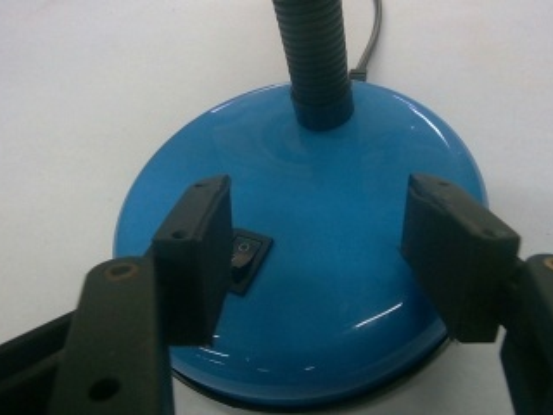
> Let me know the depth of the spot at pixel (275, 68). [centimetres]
23.0
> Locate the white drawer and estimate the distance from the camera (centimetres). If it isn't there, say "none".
none
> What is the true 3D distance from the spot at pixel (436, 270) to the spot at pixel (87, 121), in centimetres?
22.9
